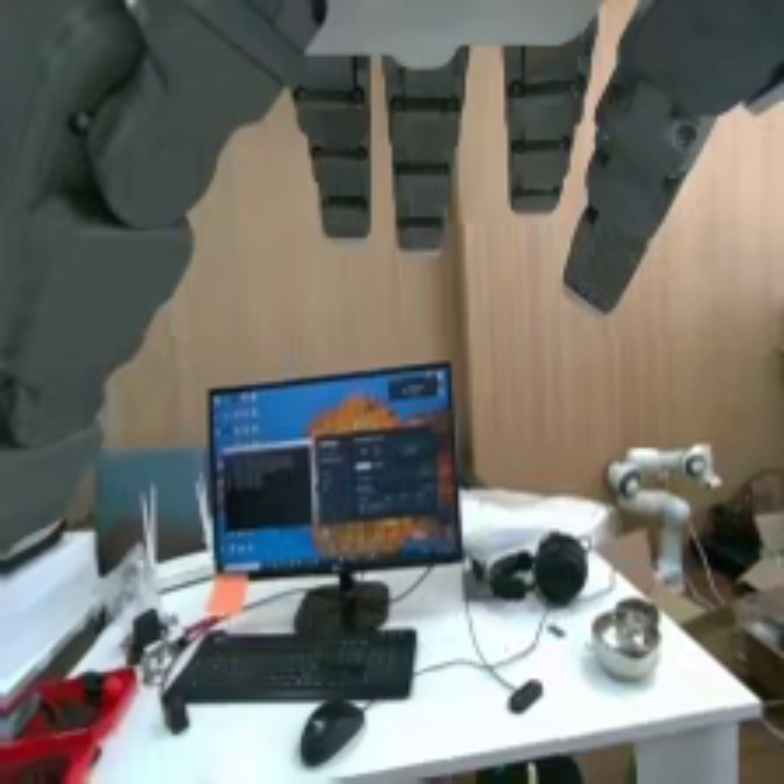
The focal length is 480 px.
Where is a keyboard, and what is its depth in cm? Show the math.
Pixel: (365, 666)
Endpoints: (183, 669), (410, 665)
Apparent span = sqrt((410 - 183)^2 + (669 - 665)^2) = 227 px
True span: about 43.6 cm
Depth = focal length * true span / apparent span = 480 * 43.6 / 227 = 92.2 cm
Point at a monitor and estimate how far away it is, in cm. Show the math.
Pixel: (337, 474)
Endpoints: (211, 495), (456, 481)
Apparent span = sqrt((456 - 211)^2 + (495 - 481)^2) = 245 px
True span: about 54.5 cm
Depth = focal length * true span / apparent span = 480 * 54.5 / 245 = 106.8 cm
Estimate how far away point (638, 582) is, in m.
2.08
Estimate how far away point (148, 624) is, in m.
1.03
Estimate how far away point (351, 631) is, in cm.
96.6
